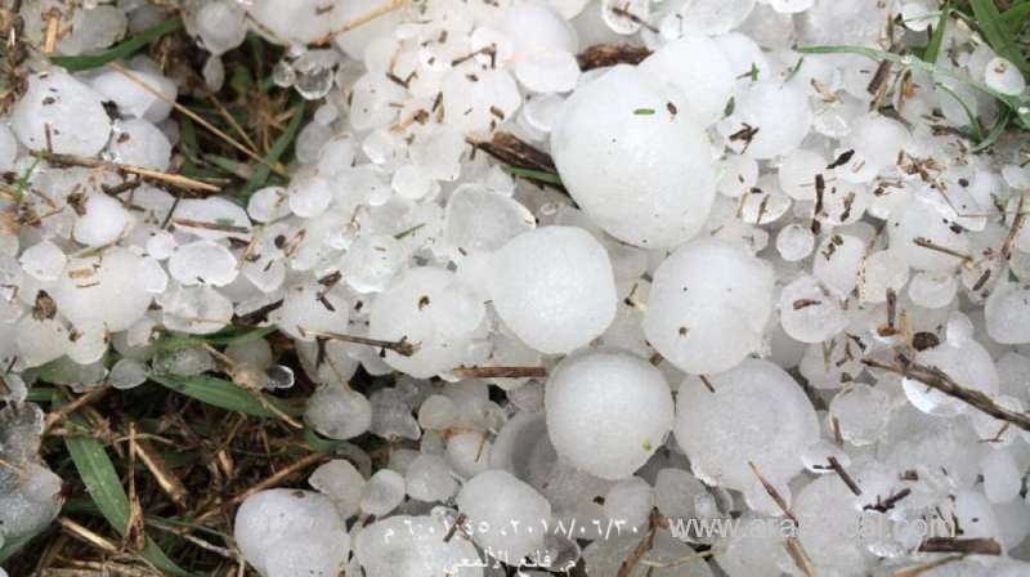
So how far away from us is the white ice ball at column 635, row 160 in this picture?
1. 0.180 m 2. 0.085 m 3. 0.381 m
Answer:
3
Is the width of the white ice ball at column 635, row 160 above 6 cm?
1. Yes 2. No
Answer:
2
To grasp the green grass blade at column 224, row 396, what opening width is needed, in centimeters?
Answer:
0.7 cm
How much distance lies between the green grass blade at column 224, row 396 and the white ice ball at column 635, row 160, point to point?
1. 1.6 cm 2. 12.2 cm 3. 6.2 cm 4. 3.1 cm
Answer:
2
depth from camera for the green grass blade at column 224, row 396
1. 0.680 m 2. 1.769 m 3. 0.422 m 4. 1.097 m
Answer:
3
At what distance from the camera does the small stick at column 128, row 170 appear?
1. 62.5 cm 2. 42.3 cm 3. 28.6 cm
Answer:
2
